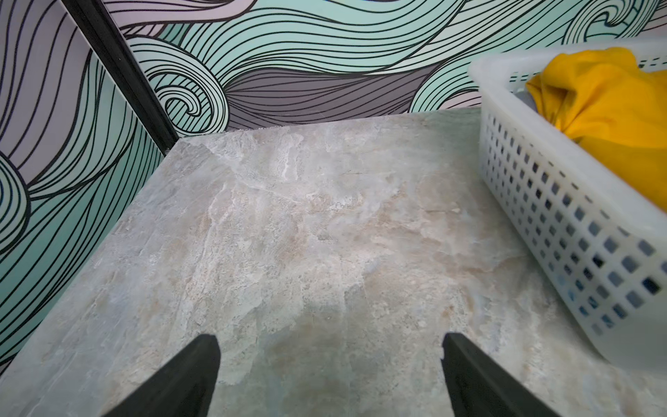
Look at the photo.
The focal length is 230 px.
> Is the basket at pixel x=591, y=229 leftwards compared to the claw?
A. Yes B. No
B
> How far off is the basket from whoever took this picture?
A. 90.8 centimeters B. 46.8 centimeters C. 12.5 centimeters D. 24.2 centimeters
C
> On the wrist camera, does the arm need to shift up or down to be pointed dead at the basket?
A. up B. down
A
